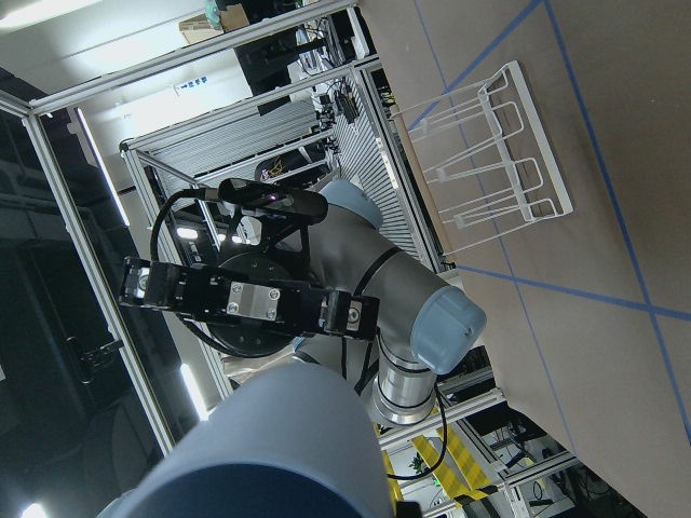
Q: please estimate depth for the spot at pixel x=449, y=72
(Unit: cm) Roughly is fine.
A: Approx. 94 cm
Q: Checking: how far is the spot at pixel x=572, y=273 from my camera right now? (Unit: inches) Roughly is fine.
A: Approx. 30 in
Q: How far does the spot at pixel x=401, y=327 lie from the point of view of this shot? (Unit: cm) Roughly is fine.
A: Approx. 50 cm
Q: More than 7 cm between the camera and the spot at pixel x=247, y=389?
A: Yes
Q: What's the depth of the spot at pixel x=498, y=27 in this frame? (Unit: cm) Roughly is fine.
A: Approx. 70 cm
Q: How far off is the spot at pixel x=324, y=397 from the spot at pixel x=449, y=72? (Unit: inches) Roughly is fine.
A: Approx. 35 in
